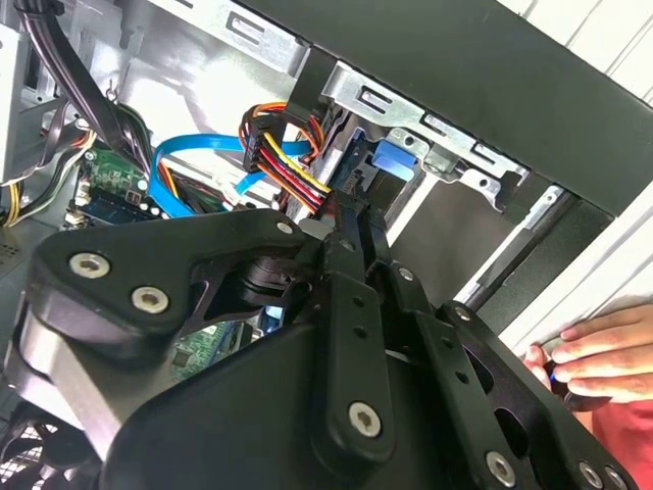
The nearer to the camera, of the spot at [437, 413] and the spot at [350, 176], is the spot at [437, 413].
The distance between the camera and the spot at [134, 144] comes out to 9.3 inches.
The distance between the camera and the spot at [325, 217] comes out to 5.9 inches.
